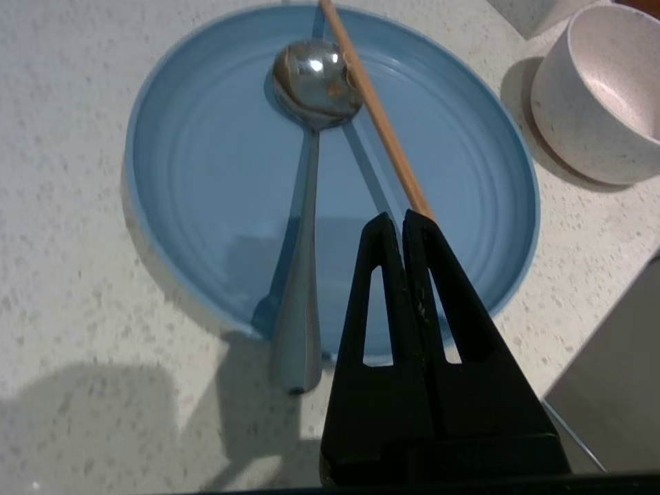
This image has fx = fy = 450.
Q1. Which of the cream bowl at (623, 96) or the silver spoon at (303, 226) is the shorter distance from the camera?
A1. silver spoon

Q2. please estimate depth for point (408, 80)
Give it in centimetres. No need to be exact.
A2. 27

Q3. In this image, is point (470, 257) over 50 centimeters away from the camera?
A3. No.

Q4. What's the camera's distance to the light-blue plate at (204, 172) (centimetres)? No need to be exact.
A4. 22

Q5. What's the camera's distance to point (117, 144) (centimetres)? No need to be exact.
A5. 23

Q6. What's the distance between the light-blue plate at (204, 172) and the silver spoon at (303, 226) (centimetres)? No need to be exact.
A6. 5

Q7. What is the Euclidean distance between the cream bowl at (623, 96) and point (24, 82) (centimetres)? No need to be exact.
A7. 37

